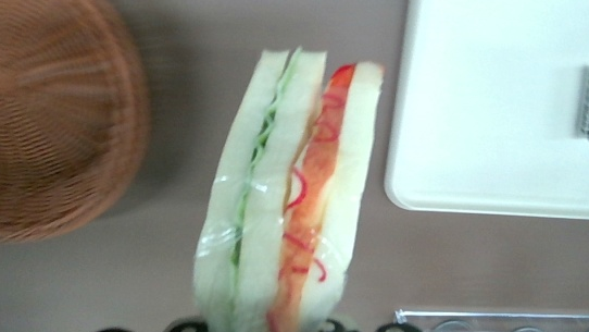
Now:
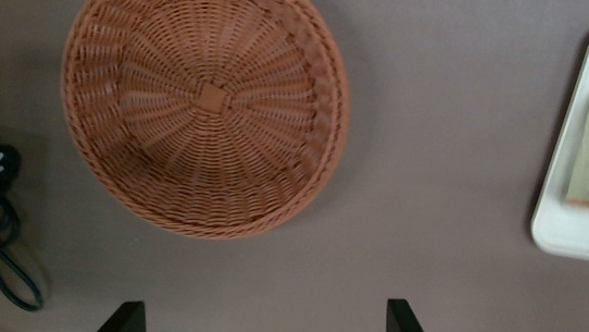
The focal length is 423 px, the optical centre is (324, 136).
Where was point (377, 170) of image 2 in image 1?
[210, 141]
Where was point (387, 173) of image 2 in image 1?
[222, 144]
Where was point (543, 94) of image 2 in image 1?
[379, 36]
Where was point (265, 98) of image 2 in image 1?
[57, 74]
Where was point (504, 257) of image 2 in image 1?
[368, 219]
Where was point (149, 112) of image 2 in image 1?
out of view
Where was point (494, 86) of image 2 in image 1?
[322, 33]
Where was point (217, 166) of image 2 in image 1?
[25, 156]
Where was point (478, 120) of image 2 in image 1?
hidden
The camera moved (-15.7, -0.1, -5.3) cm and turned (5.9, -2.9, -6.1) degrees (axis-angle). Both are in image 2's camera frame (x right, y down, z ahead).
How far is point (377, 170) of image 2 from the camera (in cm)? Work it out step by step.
In image 1: (210, 141)
Lens distortion: small
Without the rotation = (210, 141) rotated by (-5.9, 2.9, 6.1) degrees = (230, 173)
Disparity in x = 230 - 377 = -147 px
Pixels from centre = 230 - 324 = -94 px
Depth = (focal length × move right - pixels from centre × move ahead) / disparity = (423 × (-15.7) - (-94) × (-5.3)) / (-147) = (-6641.1 - 498.2) / (-147) = -7139.3 / (-147) = 48.6 cm
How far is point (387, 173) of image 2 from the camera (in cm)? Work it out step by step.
In image 1: (222, 144)
Lens distortion: small
Without the rotation = (222, 144) rotated by (-5.9, 2.9, 6.1) degrees = (241, 178)
Disparity in x = 241 - 387 = -146 px
Pixels from centre = 241 - 324 = -83 px
Depth = (focal length × move right - pixels from centre × move ahead) / disparity = (423 × (-15.7) - (-83) × (-5.3)) / (-146) = (-6641.1 - 439.9) / (-146) = -7081 / (-146) = 48.5 cm
